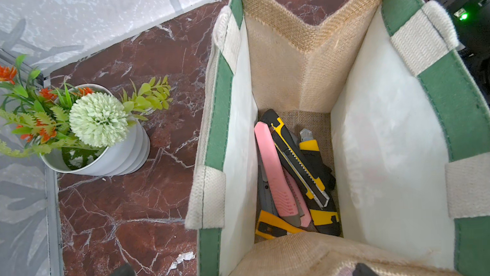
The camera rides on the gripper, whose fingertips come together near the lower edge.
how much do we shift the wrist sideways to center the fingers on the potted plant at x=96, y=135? 179mm left
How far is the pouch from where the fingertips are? 180mm
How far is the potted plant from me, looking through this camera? 258mm
